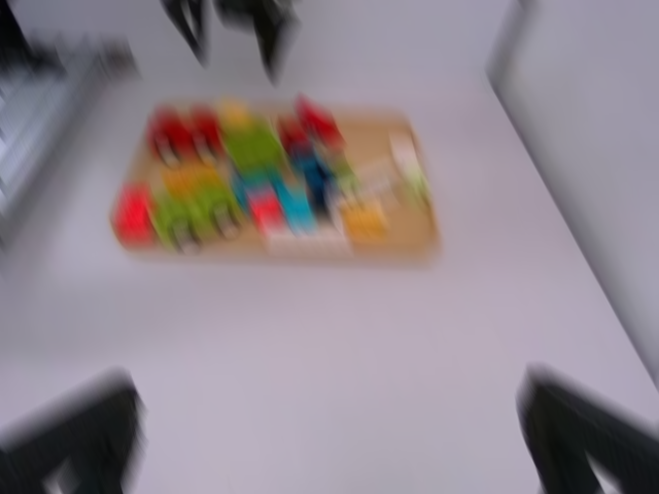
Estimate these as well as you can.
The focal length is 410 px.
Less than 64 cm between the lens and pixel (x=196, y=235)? Yes
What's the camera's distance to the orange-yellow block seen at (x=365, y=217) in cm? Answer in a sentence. The camera sees the orange-yellow block seen at (x=365, y=217) at a depth of 47.1 cm.
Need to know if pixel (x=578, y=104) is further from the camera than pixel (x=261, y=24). Yes
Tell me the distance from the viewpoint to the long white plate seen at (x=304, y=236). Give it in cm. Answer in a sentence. The picture puts the long white plate seen at (x=304, y=236) at a depth of 46.3 cm.
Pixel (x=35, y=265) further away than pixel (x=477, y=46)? No
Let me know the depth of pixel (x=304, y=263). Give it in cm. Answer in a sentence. From the viewpoint of this photo, pixel (x=304, y=263) is 45.5 cm away.
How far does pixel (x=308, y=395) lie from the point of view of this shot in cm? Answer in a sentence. From the look of it, pixel (x=308, y=395) is 36.6 cm from the camera.
